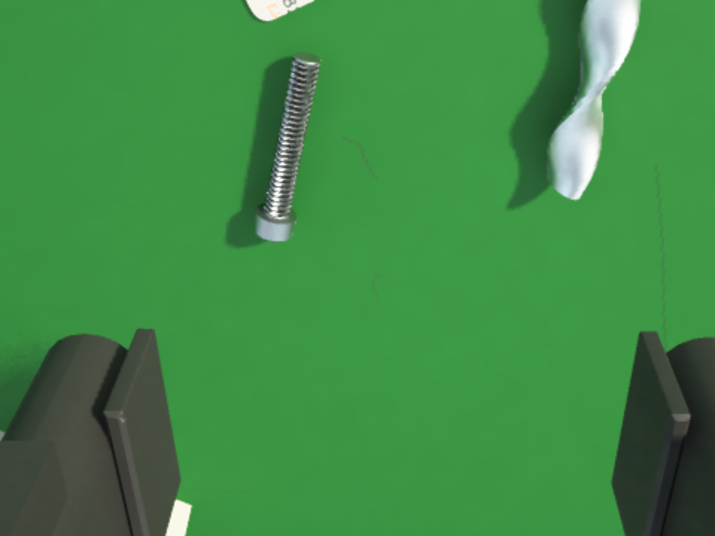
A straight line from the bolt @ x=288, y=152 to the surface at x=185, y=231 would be 3.6 centimeters long.
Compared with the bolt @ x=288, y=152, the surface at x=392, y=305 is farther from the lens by 3.0 centimeters.
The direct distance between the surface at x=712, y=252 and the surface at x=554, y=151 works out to 5.2 centimeters.
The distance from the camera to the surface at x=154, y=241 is 21.5 centimeters.
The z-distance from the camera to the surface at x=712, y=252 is 21.4 centimeters.
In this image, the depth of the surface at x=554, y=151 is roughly 19.3 centimeters.
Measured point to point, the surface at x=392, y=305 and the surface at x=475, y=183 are 3.9 centimeters apart.
